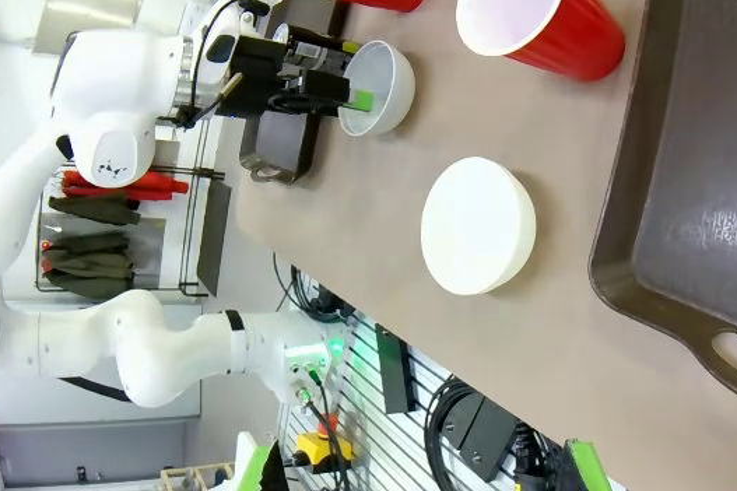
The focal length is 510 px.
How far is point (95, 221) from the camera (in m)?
3.017
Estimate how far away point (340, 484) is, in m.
0.875
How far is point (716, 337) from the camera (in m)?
0.282
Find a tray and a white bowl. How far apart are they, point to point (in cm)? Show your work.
Tray: at (727, 234), depth ~ 28.1 cm
White bowl: at (480, 223), depth ~ 39.5 cm
Gap across the image ~ 15.1 cm
Depth gap = 39.5 - 28.1 = 11.4 cm
Total distance = sqrt(gap across the image**2 + depth gap**2) = sqrt(15.1**2 + 11.4**2) = 18.9 cm
